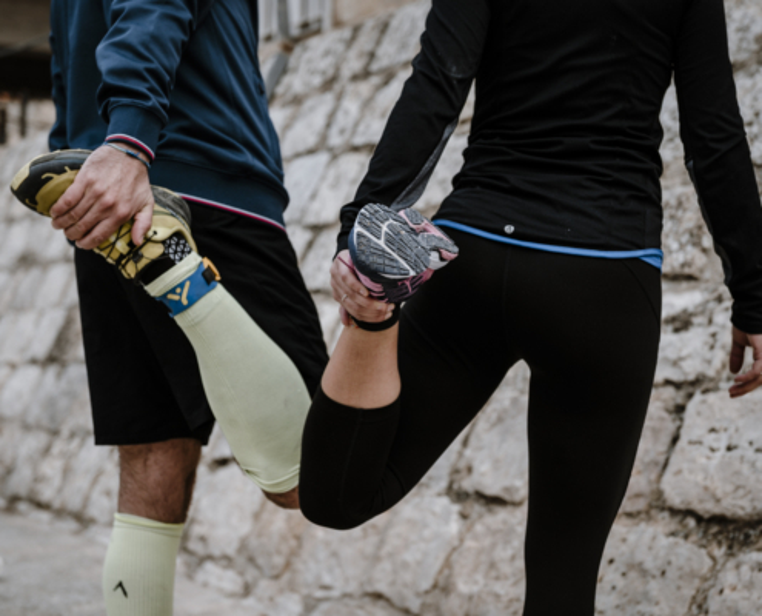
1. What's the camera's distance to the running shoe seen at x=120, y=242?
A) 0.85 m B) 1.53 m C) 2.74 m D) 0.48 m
B
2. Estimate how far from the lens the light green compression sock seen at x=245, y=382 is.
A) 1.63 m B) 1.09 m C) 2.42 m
A
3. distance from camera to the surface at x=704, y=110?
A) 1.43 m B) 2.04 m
A
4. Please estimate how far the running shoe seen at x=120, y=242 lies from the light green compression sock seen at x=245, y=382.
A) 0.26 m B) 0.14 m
A
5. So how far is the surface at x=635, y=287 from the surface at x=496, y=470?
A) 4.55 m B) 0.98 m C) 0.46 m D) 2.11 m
B
